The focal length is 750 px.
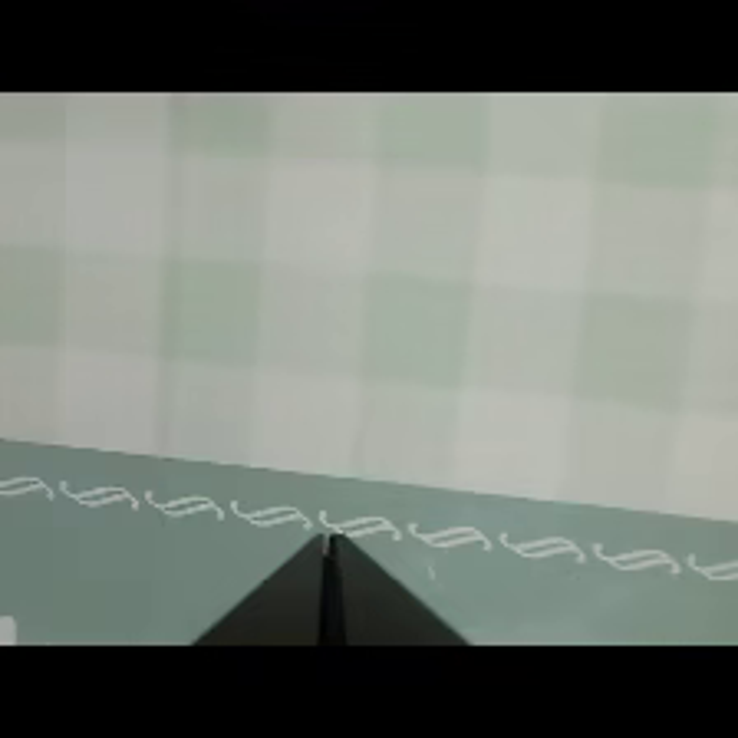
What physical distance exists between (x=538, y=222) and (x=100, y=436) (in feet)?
0.639

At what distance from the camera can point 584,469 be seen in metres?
0.298

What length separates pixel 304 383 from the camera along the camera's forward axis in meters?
0.303

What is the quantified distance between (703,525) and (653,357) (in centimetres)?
6.9

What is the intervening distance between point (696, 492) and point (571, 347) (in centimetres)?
7.5

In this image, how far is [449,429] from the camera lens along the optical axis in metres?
0.301

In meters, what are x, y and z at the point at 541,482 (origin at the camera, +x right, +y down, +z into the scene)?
(0.088, 0.029, 0.301)

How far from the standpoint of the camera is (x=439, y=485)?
1.002 ft

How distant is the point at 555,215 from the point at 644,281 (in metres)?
0.042

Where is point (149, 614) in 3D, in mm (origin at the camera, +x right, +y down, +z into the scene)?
(-74, 88, 326)

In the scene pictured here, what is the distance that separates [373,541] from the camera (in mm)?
311

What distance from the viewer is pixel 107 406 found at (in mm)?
311

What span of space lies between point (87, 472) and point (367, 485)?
0.118m

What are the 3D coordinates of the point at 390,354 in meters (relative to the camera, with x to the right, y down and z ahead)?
(0.028, -0.022, 0.299)

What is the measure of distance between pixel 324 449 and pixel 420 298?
0.235ft

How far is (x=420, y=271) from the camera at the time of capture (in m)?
0.293

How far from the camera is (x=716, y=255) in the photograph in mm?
282

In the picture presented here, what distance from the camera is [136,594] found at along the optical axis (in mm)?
325
